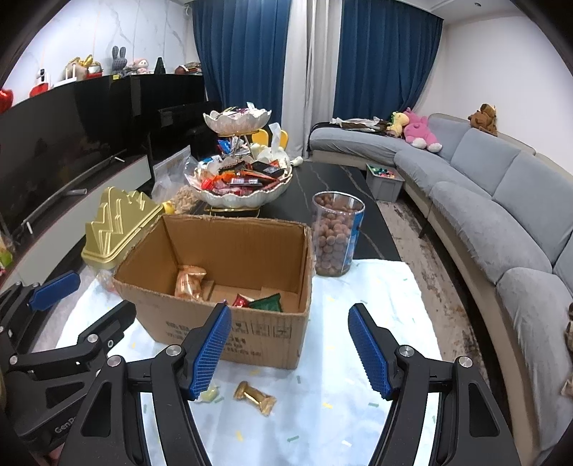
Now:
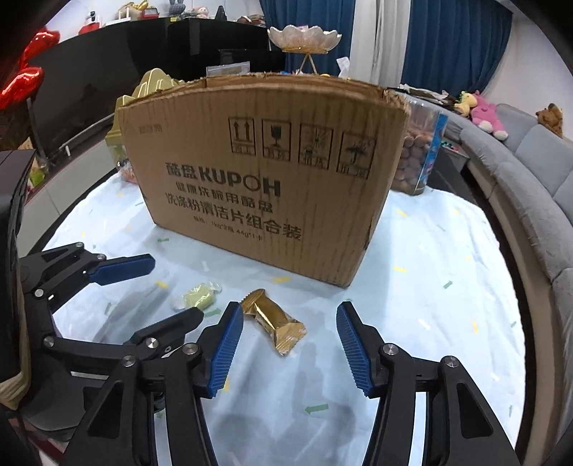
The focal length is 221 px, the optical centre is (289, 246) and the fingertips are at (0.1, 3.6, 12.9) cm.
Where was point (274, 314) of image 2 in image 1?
[256, 395]
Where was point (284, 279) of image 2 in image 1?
[257, 371]
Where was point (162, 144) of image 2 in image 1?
[161, 313]
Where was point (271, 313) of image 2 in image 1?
[255, 395]
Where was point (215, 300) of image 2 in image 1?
[218, 392]
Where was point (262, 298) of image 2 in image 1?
[247, 387]
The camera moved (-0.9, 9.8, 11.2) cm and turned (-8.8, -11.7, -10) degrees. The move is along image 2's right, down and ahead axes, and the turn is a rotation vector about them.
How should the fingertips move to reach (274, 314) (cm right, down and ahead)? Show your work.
Same point in image 1: (256, 395)
Lens distortion: too large to triangulate
Depth ≈ 16.0 cm
Right of the camera = (x − centre x) × depth / focal length = (274 − 289) × 16.0 / 221 = -1.1 cm
Down from the camera = (y − centre y) × depth / focal length = (314 − 246) × 16.0 / 221 = 4.9 cm
Offset = (right, down, depth) − fingertips = (-1.1, 4.9, 16.0) − (0.1, 3.6, 12.9) = (-1.2, 1.3, 3.1) cm
Between the fingers? no
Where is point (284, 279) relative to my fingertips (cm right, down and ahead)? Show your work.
Same point in image 1: (257, 371)
Lens distortion: too large to triangulate
Depth ≈ 19.3 cm
Right of the camera = (x − centre x) × depth / focal length = (284 − 289) × 19.3 / 221 = -0.4 cm
Down from the camera = (y − centre y) × depth / focal length = (279 − 246) × 19.3 / 221 = 2.9 cm
Offset = (right, down, depth) − fingertips = (-0.4, 2.9, 19.3) − (0.1, 3.6, 12.9) = (-0.5, -0.7, 6.4) cm
Between the fingers? no
